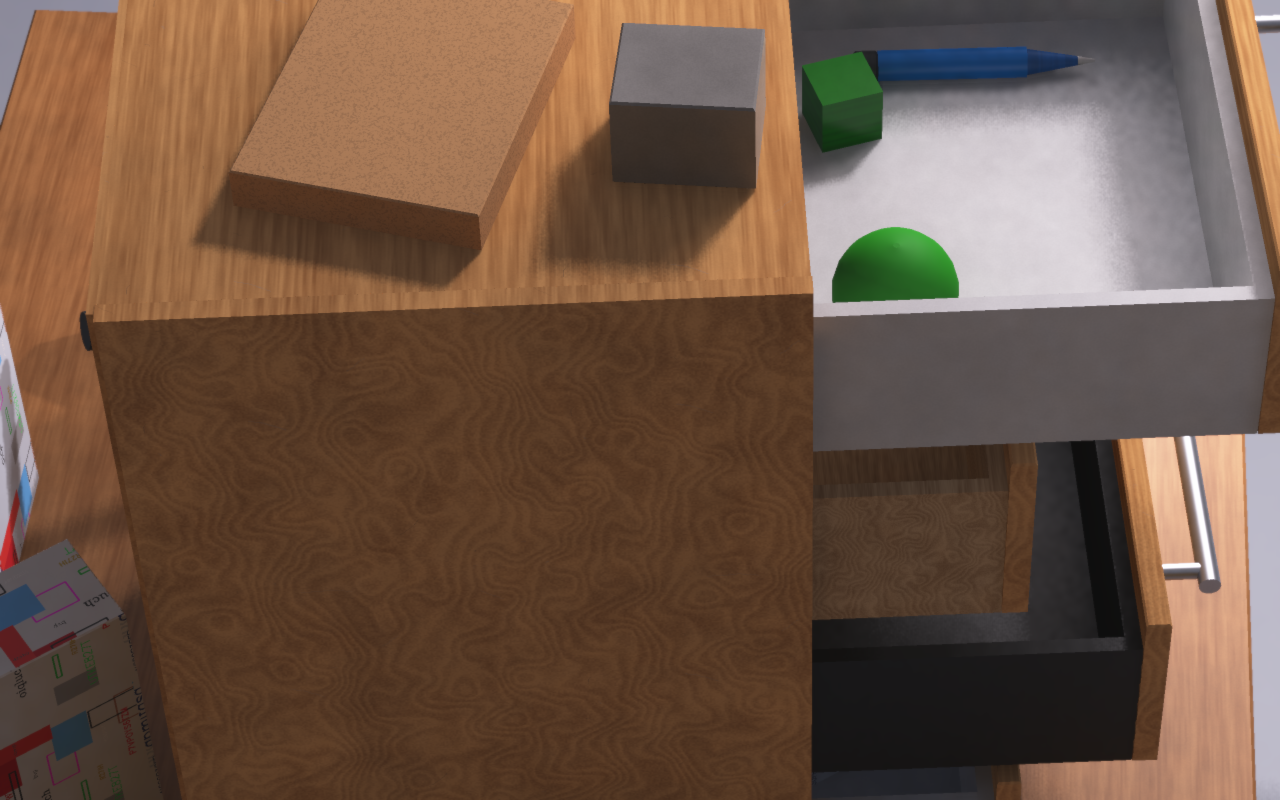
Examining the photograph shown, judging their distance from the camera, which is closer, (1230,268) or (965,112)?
(1230,268)

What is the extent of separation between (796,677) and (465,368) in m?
0.257

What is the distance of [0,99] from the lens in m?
3.500

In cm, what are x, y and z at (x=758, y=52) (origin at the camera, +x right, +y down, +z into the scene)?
(5.0, -14.7, 157.6)

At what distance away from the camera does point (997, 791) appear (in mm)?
1818

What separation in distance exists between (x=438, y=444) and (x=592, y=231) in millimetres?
116

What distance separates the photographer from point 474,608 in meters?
1.683

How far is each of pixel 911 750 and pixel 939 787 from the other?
148 mm

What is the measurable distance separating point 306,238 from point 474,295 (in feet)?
0.265

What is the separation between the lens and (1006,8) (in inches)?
71.53

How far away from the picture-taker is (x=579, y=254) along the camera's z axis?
5.125 feet

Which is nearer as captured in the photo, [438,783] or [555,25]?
[555,25]

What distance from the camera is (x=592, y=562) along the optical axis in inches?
65.44

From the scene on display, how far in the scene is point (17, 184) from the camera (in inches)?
90.24

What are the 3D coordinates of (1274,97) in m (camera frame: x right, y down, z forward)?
(0.587, -0.280, 3.448)

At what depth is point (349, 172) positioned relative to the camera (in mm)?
1570
